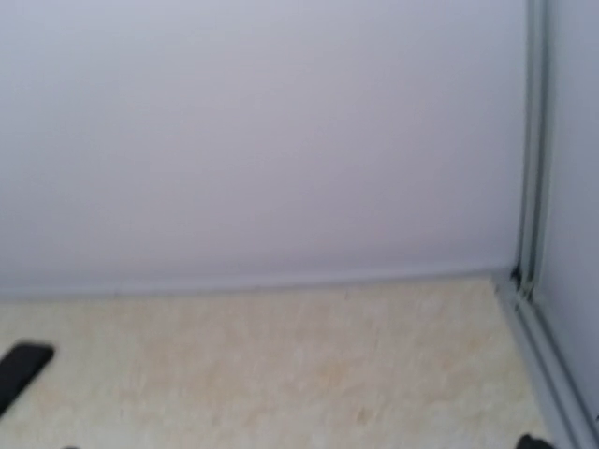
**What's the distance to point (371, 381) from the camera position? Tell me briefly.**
Roughly 50.3 cm from the viewpoint.

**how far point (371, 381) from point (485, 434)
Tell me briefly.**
Best guess: 13.5 cm.

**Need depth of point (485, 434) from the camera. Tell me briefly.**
Looks like 41.4 cm.

